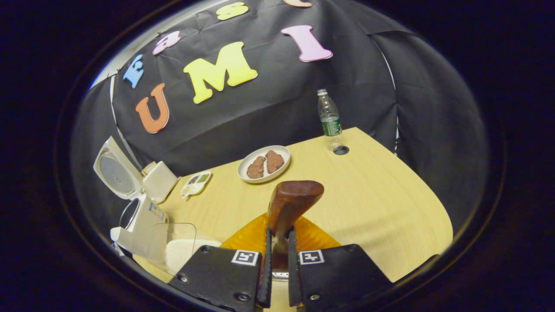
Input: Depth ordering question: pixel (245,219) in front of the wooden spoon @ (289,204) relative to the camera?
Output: No.
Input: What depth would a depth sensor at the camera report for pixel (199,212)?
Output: 38.2 cm.
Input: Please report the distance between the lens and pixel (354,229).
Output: 20.0 cm.
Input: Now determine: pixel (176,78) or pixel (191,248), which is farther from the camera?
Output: Pixel (176,78).
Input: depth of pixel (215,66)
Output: 50.8 cm.
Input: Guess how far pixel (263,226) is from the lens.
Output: 10.7 cm.
